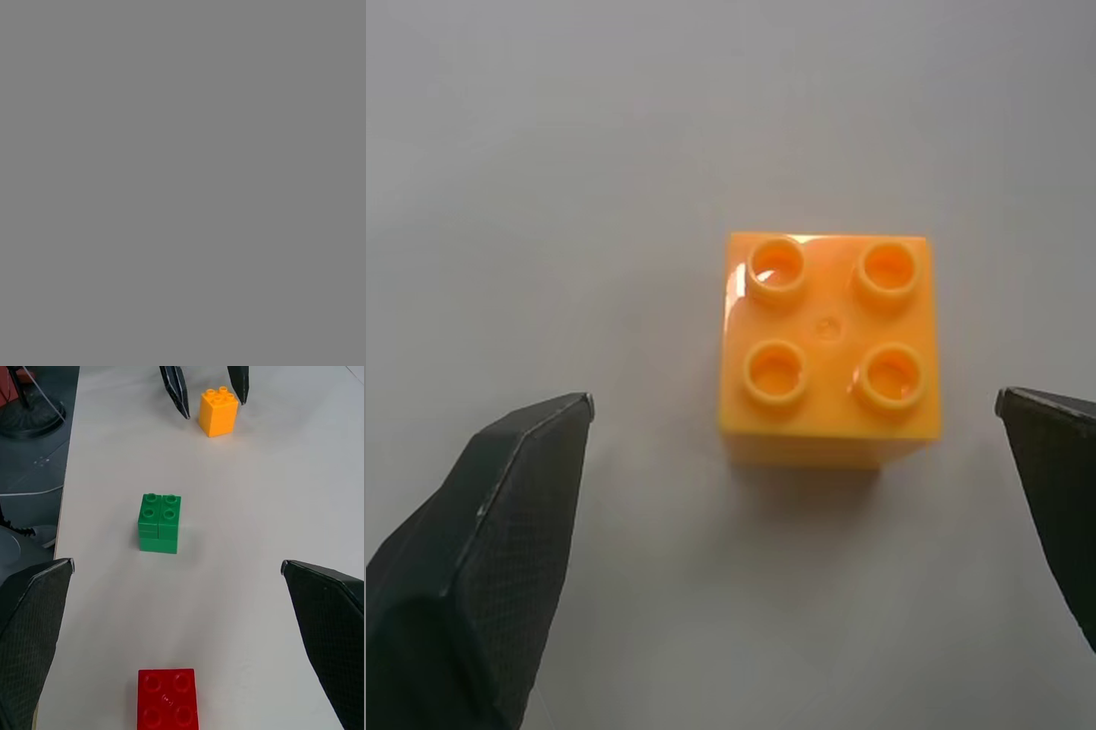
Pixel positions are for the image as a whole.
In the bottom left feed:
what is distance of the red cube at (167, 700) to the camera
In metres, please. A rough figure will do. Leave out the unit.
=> 0.16
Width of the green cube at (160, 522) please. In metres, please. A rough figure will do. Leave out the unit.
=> 0.03
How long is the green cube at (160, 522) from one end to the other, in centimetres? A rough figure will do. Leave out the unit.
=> 5
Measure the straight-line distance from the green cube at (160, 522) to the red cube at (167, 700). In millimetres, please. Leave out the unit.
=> 119
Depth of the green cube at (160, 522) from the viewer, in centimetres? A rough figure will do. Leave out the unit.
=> 22
